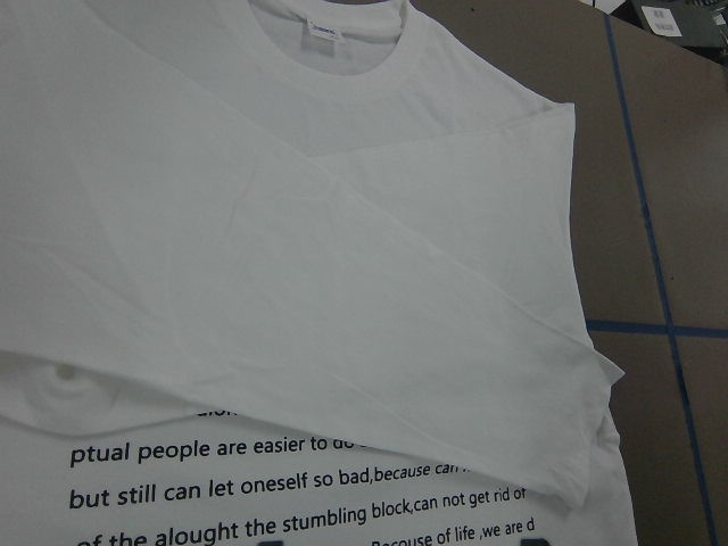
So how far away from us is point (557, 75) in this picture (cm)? 57.5 cm
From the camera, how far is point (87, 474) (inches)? 11.0 in
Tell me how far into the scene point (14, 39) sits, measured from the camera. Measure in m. 0.324 m
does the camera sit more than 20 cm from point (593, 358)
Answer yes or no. Yes
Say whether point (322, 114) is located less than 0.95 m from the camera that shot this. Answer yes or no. Yes
